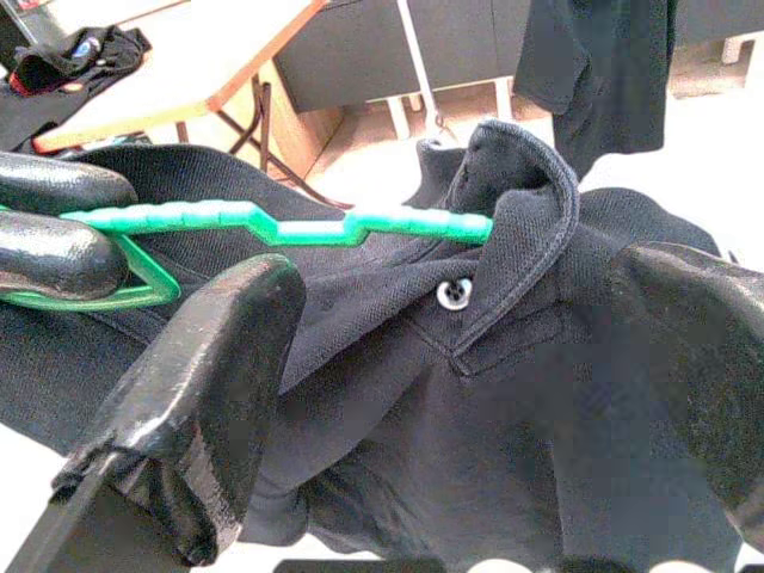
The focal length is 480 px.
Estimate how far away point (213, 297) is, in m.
0.076
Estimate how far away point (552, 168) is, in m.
0.104
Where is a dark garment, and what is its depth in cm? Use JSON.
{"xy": [481, 432], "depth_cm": 12.7}
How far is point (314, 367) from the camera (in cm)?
11.9
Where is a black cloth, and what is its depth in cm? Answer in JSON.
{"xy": [54, 78], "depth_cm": 77.8}
